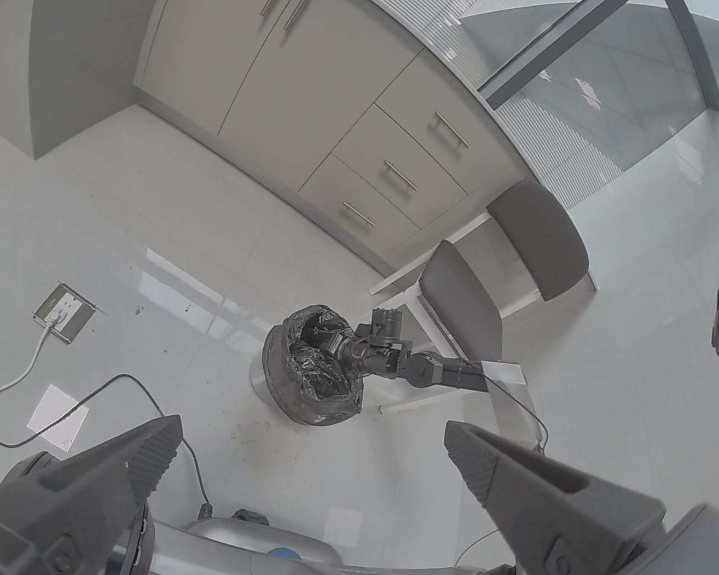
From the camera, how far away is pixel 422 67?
67.5cm

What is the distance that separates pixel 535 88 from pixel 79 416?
1917 millimetres

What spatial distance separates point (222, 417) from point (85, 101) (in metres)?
1.07

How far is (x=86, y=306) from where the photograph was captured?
0.48 meters

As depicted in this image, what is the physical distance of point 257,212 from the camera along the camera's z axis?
3.335 ft

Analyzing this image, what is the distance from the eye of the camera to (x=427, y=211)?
3.394 feet

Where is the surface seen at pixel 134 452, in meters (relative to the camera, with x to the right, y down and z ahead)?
(-0.058, 0.045, 0.054)

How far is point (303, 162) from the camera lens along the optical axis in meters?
0.94

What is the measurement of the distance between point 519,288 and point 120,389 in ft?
4.93

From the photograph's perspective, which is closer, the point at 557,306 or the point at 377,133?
the point at 377,133

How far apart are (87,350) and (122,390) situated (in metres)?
0.13

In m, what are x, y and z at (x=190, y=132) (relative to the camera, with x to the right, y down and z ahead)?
(-0.652, -0.632, 0.910)

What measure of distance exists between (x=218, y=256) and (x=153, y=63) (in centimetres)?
75.2

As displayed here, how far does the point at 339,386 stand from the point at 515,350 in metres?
1.11

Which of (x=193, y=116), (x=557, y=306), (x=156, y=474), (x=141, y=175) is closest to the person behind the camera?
(x=156, y=474)

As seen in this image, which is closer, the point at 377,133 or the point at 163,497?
the point at 163,497

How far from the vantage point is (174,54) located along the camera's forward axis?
0.64 metres

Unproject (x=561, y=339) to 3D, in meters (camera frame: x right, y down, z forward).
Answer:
(0.946, 0.236, 1.194)

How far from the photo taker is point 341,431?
85.2 centimetres

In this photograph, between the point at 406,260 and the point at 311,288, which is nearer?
the point at 311,288

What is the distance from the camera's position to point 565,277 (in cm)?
86.1

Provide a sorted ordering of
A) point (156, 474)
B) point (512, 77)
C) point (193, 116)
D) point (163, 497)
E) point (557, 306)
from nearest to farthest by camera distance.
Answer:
point (156, 474) → point (163, 497) → point (193, 116) → point (512, 77) → point (557, 306)

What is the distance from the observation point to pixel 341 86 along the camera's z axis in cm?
73.8
